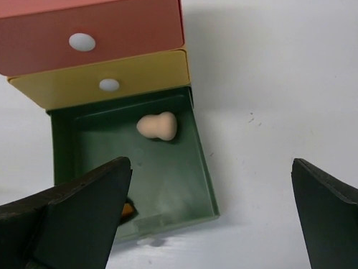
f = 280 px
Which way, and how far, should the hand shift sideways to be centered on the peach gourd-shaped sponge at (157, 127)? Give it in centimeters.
left: 8.4 cm
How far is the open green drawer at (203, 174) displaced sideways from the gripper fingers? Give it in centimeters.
left: 1.9 cm
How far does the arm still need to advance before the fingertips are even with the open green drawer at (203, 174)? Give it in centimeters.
12.4 cm
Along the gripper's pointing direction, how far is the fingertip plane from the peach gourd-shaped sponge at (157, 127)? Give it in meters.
0.173 m
